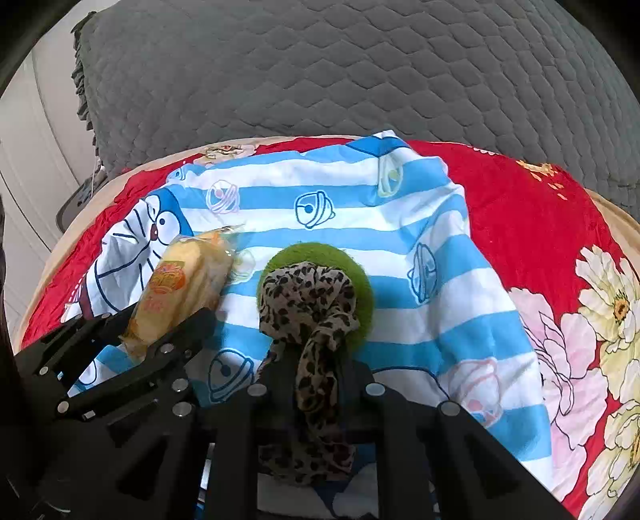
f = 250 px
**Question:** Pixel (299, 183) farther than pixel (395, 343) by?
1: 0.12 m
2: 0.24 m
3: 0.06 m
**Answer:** 3

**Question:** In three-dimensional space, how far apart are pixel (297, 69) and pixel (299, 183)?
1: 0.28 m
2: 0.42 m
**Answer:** 1

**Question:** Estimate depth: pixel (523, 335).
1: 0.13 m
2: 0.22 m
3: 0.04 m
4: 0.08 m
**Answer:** 4

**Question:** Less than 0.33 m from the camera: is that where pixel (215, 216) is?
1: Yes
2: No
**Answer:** 1

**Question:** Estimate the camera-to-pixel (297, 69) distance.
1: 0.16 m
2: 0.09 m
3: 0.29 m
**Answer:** 3

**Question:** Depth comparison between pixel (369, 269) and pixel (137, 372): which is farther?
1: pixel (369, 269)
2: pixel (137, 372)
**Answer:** 1

